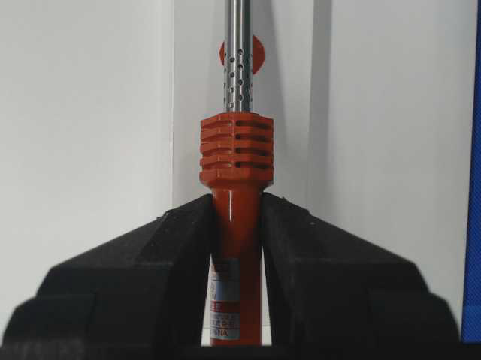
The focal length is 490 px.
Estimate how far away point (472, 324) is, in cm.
23.0
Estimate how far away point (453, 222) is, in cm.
22.1
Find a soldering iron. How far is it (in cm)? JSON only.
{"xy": [235, 225], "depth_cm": 15.0}
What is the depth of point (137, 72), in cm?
20.1
